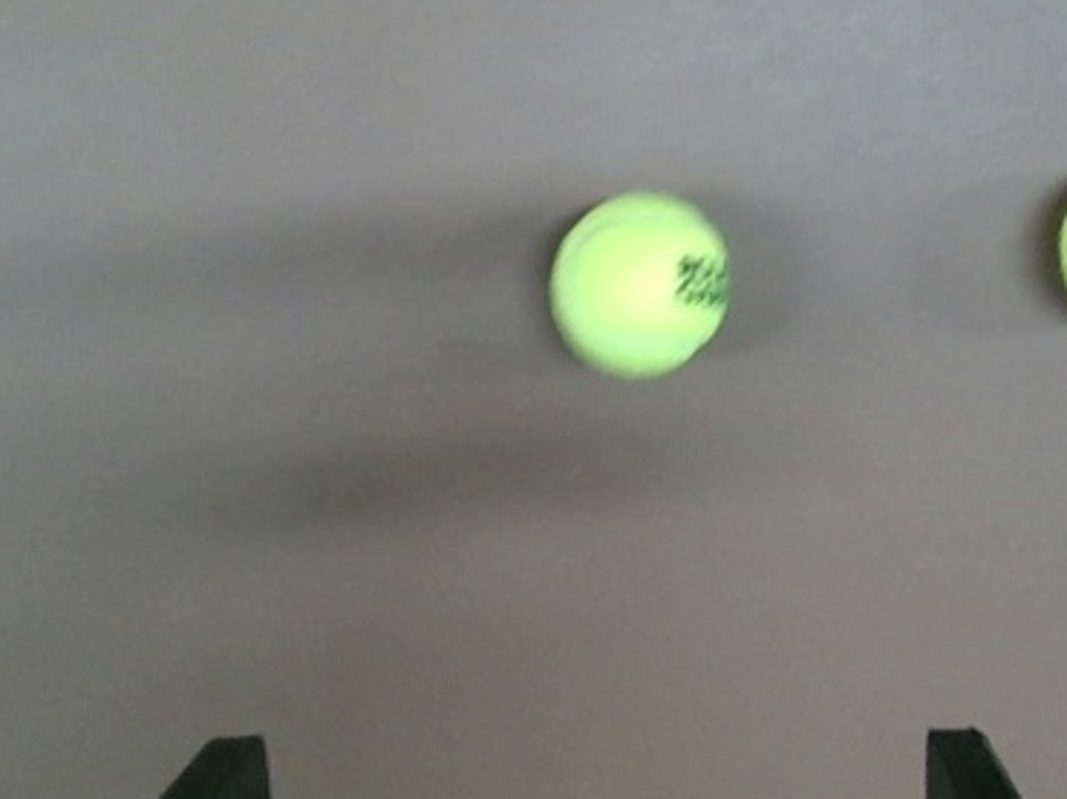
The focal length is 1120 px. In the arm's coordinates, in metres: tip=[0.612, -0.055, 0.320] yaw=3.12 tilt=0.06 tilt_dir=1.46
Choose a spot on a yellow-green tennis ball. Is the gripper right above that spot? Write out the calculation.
Yellow-green tennis ball: at (644, 269)
Where the gripper would land: (641, 380)
Gap right in the image ≈ 0.002 m
Gap up in the image ≈ 0.043 m
Image right, in the arm's axes = (cos(yaw), sin(yaw)) = (cos(3.12), sin(3.12)) = (-1.000, 0.022)
Image up, in the arm's axes = (-sin(yaw), cos(yaw)) = (-0.022, -1.000)
Move = gap right × image right + gap up × image up = 0.002 × (-1.000, 0.022) + 0.043 × (-0.022, -1.000) = (-0.003, -0.043) m
Target = tip + move = (0.612, -0.055) + (-0.003, -0.043) = (0.609, -0.098) m
Length of the move = √((-0.003)² + (-0.043)²) = 0.043 m
Lined up (within 0.02 m)? 0.043 ≥ 0.02, so no
